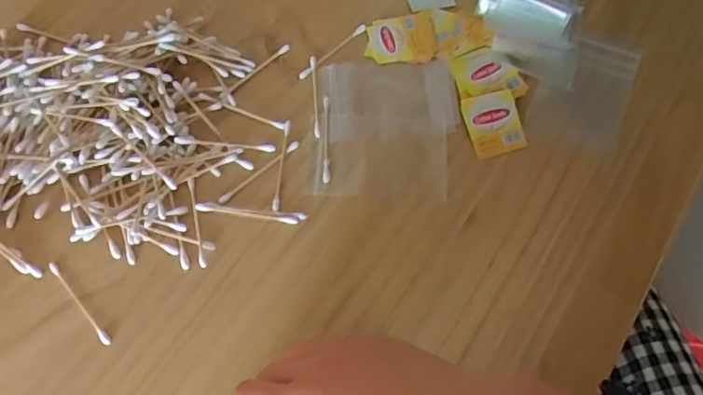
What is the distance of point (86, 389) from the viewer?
0.353 metres

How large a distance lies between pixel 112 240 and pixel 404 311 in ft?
0.663

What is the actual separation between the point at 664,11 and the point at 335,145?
31.7 centimetres

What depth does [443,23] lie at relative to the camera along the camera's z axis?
47.6 centimetres

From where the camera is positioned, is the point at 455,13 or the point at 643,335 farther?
the point at 455,13

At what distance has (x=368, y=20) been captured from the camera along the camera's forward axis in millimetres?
479

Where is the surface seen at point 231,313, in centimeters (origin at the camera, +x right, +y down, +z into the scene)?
(-7.8, 7.5, 37.4)

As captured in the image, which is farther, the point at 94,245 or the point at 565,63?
the point at 565,63

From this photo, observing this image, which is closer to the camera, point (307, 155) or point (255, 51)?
point (307, 155)

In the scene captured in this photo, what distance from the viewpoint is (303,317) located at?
372 mm

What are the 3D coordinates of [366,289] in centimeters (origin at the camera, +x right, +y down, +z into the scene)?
(1.0, 6.1, 38.1)

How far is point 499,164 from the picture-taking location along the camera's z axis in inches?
16.79

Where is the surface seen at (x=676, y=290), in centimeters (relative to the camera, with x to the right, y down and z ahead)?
(78.1, 22.3, 138.2)

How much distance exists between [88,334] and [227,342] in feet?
0.289

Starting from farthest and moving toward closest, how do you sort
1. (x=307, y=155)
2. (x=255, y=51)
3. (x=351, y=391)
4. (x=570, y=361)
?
(x=255, y=51) > (x=307, y=155) > (x=570, y=361) > (x=351, y=391)

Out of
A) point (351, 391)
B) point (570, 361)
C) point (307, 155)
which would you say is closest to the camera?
point (351, 391)

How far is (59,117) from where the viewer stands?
41.3 cm

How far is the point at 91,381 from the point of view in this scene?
13.97 inches

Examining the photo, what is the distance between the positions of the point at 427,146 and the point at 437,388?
0.203 m

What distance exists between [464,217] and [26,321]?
0.977ft

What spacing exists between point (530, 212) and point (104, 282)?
0.971ft

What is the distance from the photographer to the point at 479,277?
38.5 centimetres

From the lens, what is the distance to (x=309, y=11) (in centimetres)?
48.3
